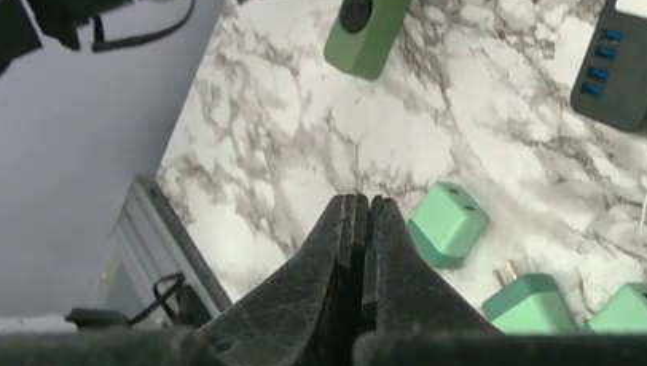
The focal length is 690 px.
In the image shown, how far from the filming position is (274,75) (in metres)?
0.673

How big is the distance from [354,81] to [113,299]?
1.558 feet

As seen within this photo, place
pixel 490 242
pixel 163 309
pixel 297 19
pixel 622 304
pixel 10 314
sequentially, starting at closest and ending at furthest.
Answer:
pixel 622 304, pixel 490 242, pixel 297 19, pixel 163 309, pixel 10 314

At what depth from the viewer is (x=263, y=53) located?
2.277 feet

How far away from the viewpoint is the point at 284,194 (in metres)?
0.638

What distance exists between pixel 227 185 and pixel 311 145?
0.141m

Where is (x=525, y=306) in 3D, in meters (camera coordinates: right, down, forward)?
(0.116, 0.071, 0.394)

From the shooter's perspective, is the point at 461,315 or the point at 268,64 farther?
the point at 268,64

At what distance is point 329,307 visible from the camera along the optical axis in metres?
0.087

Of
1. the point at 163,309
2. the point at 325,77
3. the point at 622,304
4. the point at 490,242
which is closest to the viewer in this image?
the point at 622,304

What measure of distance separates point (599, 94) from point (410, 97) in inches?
7.14

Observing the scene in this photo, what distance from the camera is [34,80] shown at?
0.761m

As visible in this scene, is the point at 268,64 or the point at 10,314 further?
the point at 10,314

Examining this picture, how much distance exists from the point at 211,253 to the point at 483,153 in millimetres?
357

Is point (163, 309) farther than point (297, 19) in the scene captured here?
Yes

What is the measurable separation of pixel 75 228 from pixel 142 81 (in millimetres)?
203

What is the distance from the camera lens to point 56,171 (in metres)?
0.827

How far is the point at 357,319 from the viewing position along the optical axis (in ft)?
0.279

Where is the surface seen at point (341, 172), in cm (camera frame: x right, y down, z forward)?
(1.6, -1.0, 57.9)

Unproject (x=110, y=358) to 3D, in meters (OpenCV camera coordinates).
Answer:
(-0.010, 0.008, 0.036)

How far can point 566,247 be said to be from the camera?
40.6cm

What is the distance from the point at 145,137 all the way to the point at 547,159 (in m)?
0.563

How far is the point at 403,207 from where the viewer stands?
0.518m
